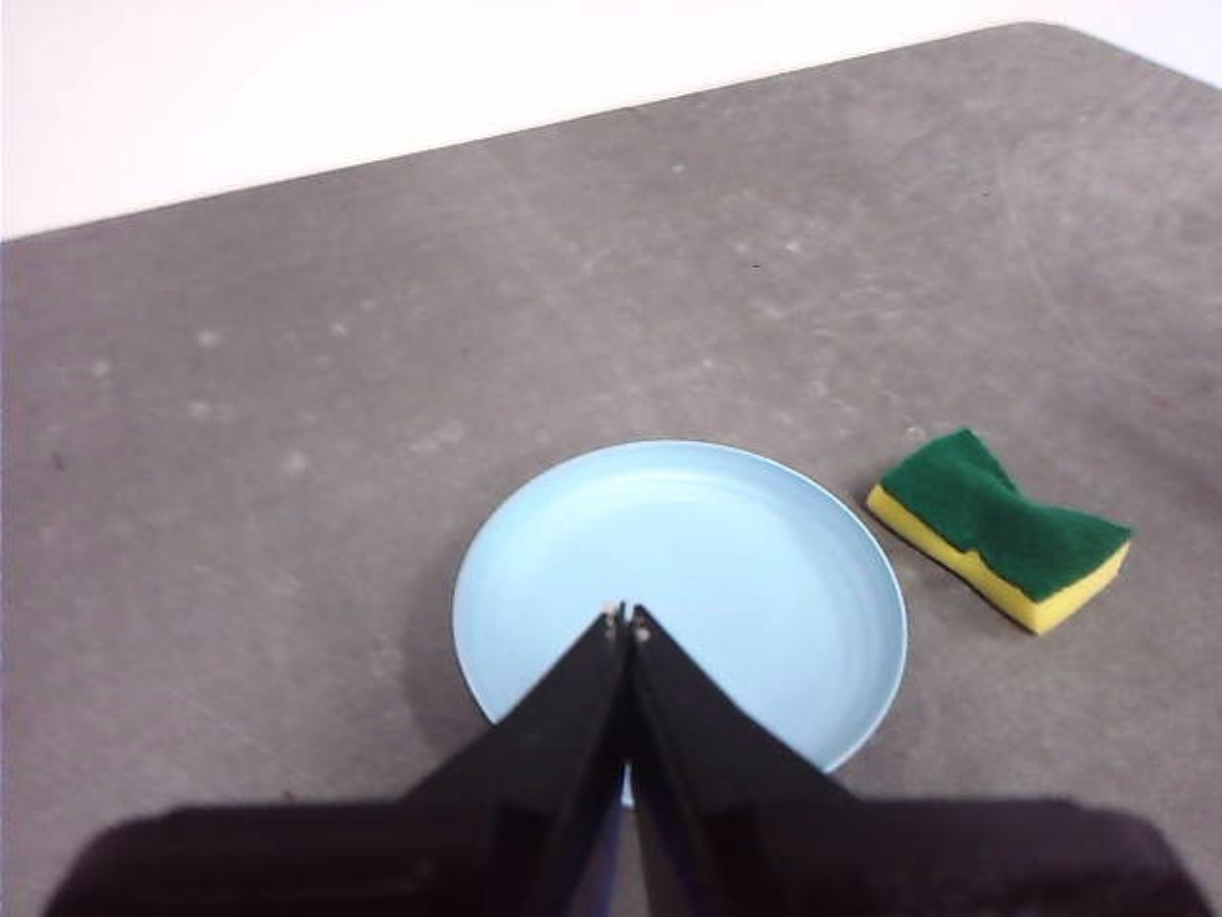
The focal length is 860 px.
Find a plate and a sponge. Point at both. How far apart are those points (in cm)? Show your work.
Plate: pixel (753, 564), depth ~ 43.4 cm
Sponge: pixel (1037, 558), depth ~ 40.5 cm
Offset across the image ~ 12.8 cm
Depth offset = 43.4 - 40.5 = 2.9 cm
Total distance = sqrt(offset across the image**2 + depth offset**2) = sqrt(12.8**2 + 2.9**2) = 13.1 cm
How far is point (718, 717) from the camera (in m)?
0.094
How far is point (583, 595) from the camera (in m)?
0.419
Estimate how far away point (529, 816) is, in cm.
6.8
